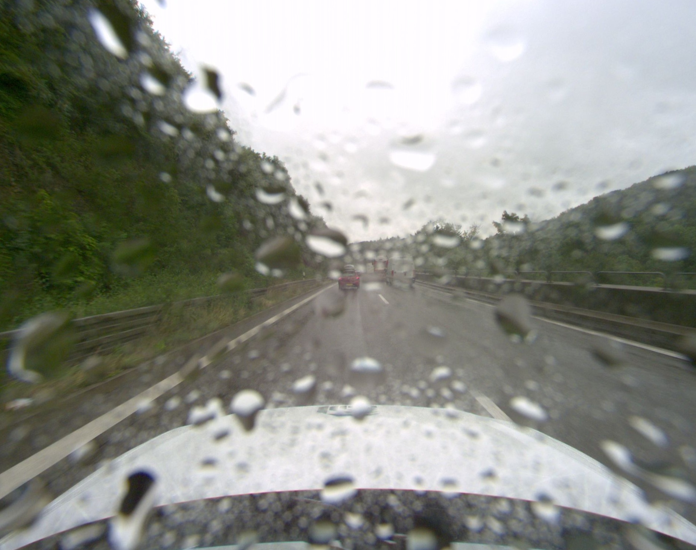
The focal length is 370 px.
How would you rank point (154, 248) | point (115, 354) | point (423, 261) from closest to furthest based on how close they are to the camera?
point (115, 354)
point (154, 248)
point (423, 261)

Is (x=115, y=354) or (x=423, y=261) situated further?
(x=423, y=261)

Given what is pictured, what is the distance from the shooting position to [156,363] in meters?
5.86

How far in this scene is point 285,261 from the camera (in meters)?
41.2

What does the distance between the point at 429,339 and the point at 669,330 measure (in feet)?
15.6

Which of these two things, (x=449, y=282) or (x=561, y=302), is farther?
(x=449, y=282)

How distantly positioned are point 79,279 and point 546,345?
11.8 meters

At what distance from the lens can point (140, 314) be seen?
6.95m

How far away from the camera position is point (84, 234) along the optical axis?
36.8ft

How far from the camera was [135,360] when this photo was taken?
217 inches

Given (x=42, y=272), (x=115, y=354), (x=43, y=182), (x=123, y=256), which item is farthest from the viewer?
(x=123, y=256)

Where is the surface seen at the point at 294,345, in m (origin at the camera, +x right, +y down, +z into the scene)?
(-1.09, 1.41, 7.44)

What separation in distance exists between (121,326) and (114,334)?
19 cm

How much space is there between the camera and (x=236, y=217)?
30382 millimetres

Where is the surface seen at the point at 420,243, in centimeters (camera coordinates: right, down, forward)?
(1281, -552, 6497)

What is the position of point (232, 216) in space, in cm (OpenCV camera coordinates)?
(-857, -430, 2674)

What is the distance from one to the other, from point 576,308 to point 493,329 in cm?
463

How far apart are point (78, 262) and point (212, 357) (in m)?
7.04

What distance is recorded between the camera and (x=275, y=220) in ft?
168

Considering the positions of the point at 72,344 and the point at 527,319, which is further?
the point at 527,319

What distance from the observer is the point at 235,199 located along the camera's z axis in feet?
124

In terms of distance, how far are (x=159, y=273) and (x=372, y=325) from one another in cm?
987

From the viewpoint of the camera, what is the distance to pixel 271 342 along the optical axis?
7831 millimetres
